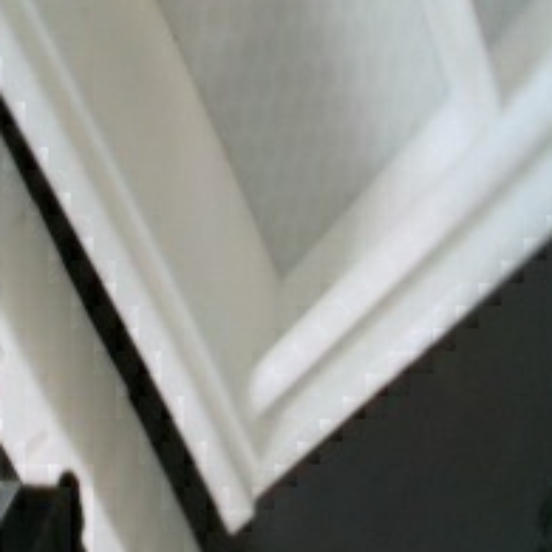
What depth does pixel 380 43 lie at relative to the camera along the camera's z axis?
0.131m

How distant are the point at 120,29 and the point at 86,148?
28 millimetres

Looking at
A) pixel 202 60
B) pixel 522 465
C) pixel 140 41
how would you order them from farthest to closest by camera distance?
pixel 522 465, pixel 202 60, pixel 140 41

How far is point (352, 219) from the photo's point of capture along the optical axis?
0.458 feet

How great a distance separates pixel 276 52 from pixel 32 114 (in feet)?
0.232

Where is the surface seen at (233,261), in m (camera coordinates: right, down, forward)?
(-0.012, -0.002, 0.123)

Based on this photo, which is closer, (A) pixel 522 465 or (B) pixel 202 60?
(B) pixel 202 60

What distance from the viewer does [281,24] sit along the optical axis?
0.434ft

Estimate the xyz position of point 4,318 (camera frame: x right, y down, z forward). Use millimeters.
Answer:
(-80, 7, 132)

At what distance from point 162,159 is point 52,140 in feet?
0.088

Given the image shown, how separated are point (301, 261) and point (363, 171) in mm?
26

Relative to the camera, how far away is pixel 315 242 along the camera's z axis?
147 mm

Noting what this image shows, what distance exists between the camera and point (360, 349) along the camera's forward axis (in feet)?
0.324

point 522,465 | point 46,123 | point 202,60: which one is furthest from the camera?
point 522,465

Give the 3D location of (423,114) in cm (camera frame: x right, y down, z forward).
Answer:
(4.4, -2.7, 13.4)

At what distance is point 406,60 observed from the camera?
0.131 metres

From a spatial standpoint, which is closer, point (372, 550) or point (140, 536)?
point (140, 536)

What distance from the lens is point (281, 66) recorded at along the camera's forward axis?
13.5 cm

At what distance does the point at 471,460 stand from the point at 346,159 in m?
0.080

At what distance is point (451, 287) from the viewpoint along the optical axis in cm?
8.9

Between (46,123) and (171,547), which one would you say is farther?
(171,547)

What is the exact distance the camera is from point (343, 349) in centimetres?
10.2

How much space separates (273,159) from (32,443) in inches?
3.58
